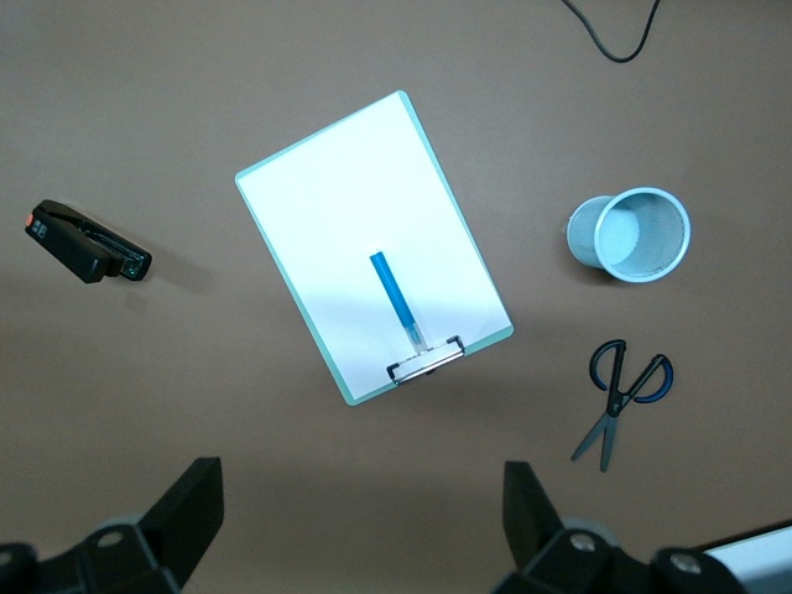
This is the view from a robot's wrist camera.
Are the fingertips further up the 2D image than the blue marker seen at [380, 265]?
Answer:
Nope.
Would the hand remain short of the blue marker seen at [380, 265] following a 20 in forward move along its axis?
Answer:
Nope.
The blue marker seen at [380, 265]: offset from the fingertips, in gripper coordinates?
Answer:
Left by 0.3 in, up by 2.1 in, forward by 15.7 in.
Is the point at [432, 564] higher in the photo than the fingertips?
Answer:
Nope.
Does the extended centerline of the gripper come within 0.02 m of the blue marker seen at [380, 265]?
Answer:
Nope.
